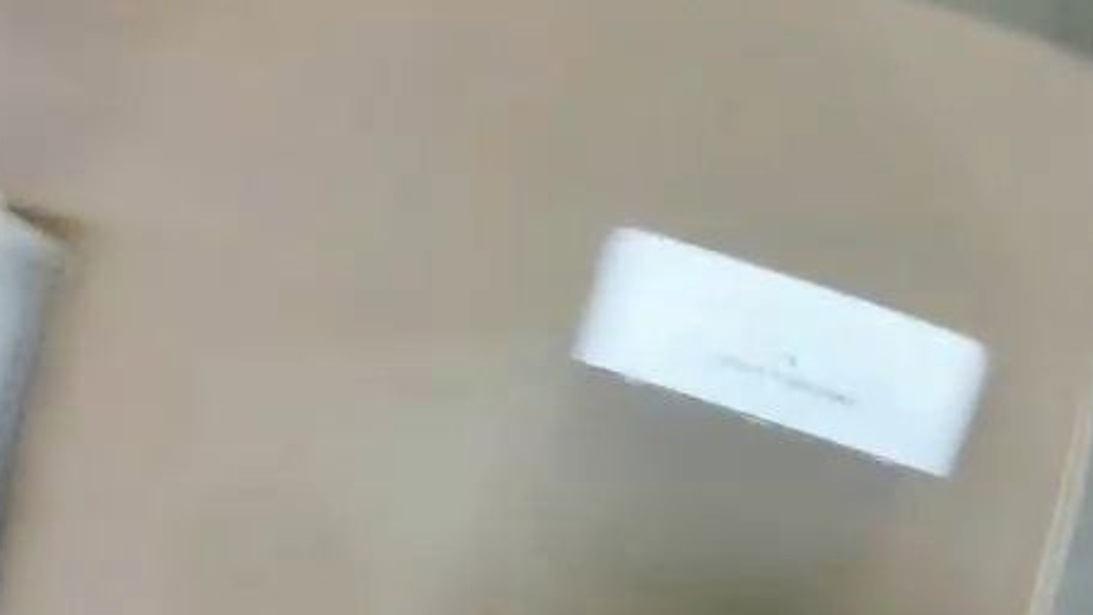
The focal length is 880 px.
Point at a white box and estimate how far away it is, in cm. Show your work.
Location: (780, 350)
Edges: (760, 421), (805, 281)
Span in the image = sqrt((805 - 760)^2 + (421 - 281)^2) = 147 px
True span ≈ 4.8 cm
Depth = focal length * true span / span in the image = 880 * 4.8 / 147 = 28.7 cm
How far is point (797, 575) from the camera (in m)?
0.339
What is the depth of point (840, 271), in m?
0.344
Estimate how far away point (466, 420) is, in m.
0.353
